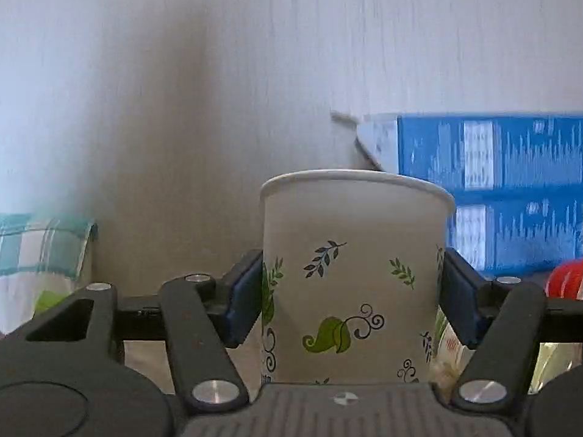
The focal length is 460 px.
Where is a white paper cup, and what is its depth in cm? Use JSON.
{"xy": [352, 244], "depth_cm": 11.0}
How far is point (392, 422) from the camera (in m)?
0.05
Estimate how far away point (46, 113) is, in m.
0.81
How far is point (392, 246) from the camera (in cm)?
11.1
